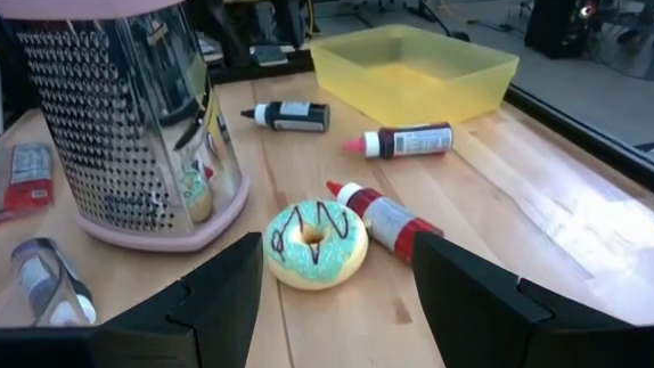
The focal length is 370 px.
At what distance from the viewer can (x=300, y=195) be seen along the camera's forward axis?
38.0 centimetres

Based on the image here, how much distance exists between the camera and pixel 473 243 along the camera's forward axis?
317 millimetres

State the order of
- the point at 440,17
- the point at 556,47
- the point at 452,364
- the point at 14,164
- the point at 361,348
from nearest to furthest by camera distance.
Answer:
the point at 452,364 < the point at 361,348 < the point at 14,164 < the point at 556,47 < the point at 440,17

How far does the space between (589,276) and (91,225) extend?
15.92 inches

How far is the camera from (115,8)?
0.704 feet

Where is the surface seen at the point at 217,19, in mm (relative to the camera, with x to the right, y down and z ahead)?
(-118, -176, 393)

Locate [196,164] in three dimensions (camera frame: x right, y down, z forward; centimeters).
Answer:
(-10.4, -1.6, 29.2)

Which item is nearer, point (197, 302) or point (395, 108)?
point (197, 302)

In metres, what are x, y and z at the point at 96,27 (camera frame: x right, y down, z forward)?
(-0.141, -0.095, 0.219)

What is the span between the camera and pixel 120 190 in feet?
0.915

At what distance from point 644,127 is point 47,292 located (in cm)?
280.9

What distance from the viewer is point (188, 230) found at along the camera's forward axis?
11.86 inches

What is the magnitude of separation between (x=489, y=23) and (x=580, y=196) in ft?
13.933

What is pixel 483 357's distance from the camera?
7.4cm

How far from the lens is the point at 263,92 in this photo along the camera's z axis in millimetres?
606

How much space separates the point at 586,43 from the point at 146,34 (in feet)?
12.545

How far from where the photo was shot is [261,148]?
45.9cm

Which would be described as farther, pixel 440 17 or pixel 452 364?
pixel 440 17

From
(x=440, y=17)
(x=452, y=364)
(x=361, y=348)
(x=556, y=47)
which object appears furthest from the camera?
(x=440, y=17)

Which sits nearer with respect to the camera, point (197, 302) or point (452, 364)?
point (197, 302)

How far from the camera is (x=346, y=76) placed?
52.9 cm

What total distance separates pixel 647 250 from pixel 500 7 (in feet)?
16.356

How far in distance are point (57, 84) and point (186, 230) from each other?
5.46 inches
